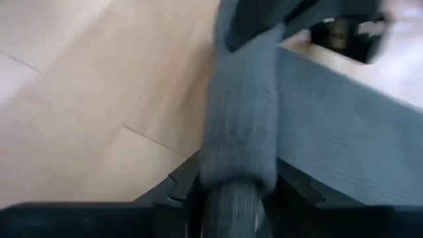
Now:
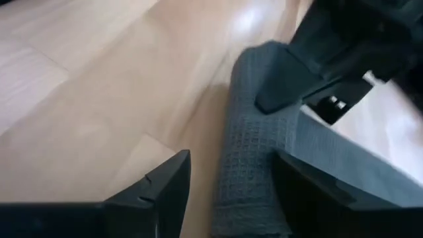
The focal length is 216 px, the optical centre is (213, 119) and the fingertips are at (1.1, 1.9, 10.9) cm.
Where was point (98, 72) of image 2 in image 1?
[69, 65]
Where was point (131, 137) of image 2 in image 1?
[108, 132]
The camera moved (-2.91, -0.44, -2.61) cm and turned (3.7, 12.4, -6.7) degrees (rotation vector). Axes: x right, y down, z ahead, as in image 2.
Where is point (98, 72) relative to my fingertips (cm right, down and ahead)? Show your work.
In image 1: (69, 65)
Lens distortion: small
Without the rotation = (69, 65) rotated by (-3.7, -12.4, 6.7) degrees = (1, 49)
Parallax in x = 1 - 98 = -97 px
Pixels from centre = 1 - 213 = -212 px
Depth = (focal length · move right - pixels from centre · move ahead) / parallax = (216 · (-2.91) - (-212) · (-2.61)) / (-97) = (-628.56 - 553.32) / (-97) = -1181.88 / (-97) = 12.2 cm
Right of the camera = (x - centre x) · depth / focal length = (98 - 213) · 12.2 / 216 = -6.5 cm
Down from the camera = (y - centre y) · depth / focal length = (72 - 119) · 12.2 / 216 = -2.7 cm
From the fingertips = (right, down, depth) - fingertips = (-6.5, -2.7, 12.2) - (1.1, 1.9, 10.9) = (-7.6, -4.6, 1.3) cm
Between the fingers? no
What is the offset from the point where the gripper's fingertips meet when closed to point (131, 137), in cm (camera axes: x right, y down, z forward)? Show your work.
In image 1: (108, 132)
Lens distortion: small
Without the rotation = (108, 132) rotated by (-3.7, -12.4, 6.7) degrees = (40, 132)
Parallax in x = 40 - 131 = -91 px
Pixels from centre = 40 - 213 = -173 px
Depth = (focal length · move right - pixels from centre · move ahead) / parallax = (216 · (-2.91) - (-173) · (-2.61)) / (-91) = (-628.56 - 451.53) / (-91) = -1080.09 / (-91) = 11.9 cm
Right of the camera = (x - centre x) · depth / focal length = (131 - 213) · 11.9 / 216 = -4.5 cm
Down from the camera = (y - centre y) · depth / focal length = (137 - 119) · 11.9 / 216 = 1.0 cm
From the fingertips = (right, down, depth) - fingertips = (-4.5, 1.0, 11.9) - (1.1, 1.9, 10.9) = (-5.6, -0.9, 1.0) cm
Between the fingers? no
